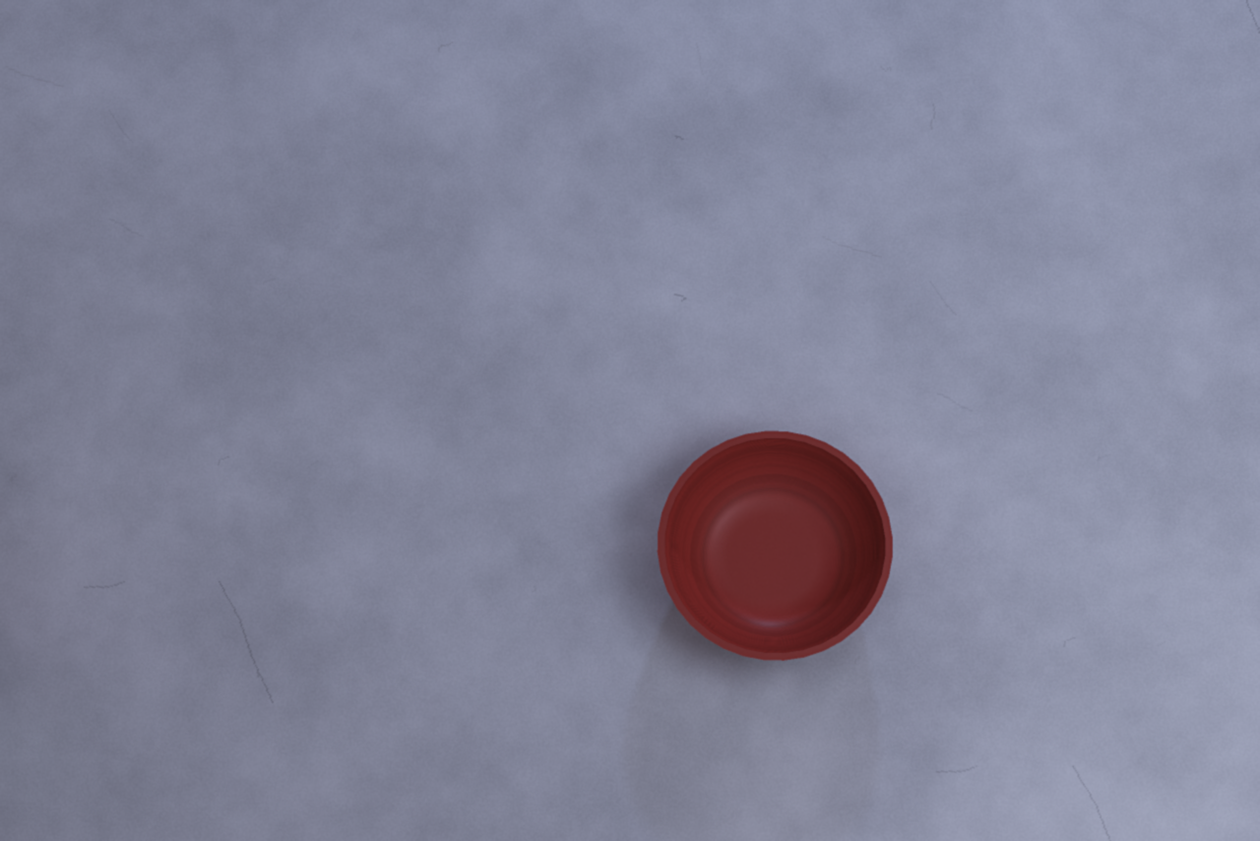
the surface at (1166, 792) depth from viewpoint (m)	1.40
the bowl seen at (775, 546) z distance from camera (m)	1.42
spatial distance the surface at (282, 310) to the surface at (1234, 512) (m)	0.40
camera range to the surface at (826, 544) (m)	1.42
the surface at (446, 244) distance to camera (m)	1.46
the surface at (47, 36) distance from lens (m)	1.49
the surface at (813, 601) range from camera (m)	1.42
